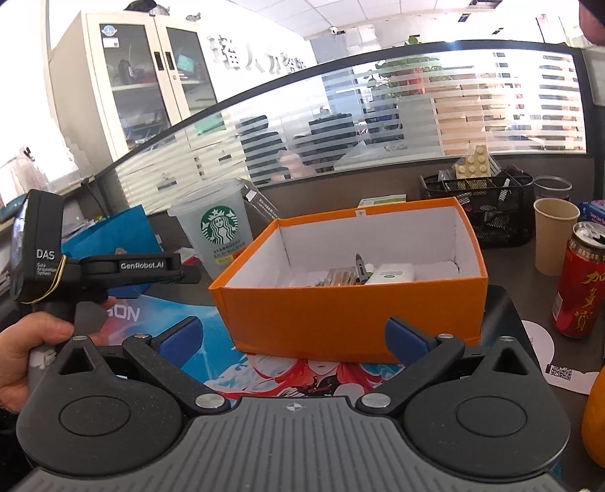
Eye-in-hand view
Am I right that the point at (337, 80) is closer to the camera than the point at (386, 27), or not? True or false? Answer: True.
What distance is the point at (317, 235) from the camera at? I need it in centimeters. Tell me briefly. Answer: Roughly 44.4 centimeters from the viewpoint.
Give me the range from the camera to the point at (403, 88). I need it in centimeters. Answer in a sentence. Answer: I'd estimate 41.8 centimeters.
